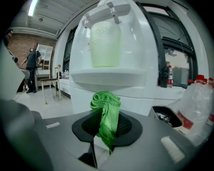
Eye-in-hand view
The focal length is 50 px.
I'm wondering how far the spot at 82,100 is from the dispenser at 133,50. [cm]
20.3 cm

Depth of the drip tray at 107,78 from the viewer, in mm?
93 mm

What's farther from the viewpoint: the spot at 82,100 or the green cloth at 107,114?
The spot at 82,100

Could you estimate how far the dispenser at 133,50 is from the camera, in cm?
8.8 cm

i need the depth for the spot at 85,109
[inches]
6.4 in

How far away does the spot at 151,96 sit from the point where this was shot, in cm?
8.2 cm

